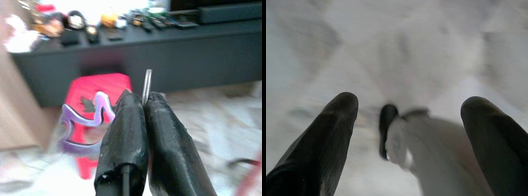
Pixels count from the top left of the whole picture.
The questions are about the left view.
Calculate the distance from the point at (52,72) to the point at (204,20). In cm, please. Around 89.2 cm.
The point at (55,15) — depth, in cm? Depth: 93.6 cm.
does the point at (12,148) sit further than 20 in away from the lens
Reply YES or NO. YES.
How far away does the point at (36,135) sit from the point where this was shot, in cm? About 93.8 cm from the camera.
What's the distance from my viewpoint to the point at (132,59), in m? Looks like 0.882 m.
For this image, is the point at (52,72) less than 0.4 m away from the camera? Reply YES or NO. NO.
